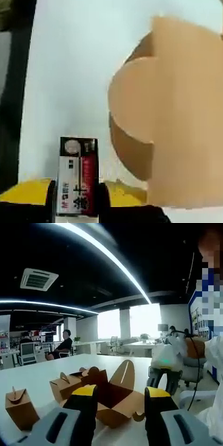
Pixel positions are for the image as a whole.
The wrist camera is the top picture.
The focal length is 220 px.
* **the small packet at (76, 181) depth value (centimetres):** 11.7
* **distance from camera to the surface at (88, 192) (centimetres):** 11.5
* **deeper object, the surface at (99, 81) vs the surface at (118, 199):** surface at (99, 81)
